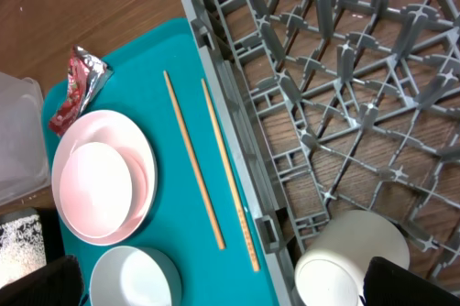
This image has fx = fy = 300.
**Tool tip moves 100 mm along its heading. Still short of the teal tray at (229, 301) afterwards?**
yes

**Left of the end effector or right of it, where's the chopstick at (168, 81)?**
Left for the chopstick at (168, 81).

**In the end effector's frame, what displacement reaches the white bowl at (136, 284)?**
Move 12 cm left, 24 cm down and 22 cm forward.

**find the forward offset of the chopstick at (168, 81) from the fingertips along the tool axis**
33 cm from the fingertips.

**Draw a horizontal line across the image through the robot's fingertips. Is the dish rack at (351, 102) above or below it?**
The dish rack at (351, 102) appears above the robot's fingertips in the image.

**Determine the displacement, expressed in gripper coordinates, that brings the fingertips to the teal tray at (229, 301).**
In the gripper's frame, the offset from the fingertips to the teal tray at (229, 301) is 1 cm right, 22 cm down and 18 cm forward.

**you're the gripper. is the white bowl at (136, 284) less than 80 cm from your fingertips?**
yes

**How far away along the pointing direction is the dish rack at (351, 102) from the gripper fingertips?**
About 23 cm.

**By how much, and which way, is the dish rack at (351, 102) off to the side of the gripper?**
Just about 13 cm right.

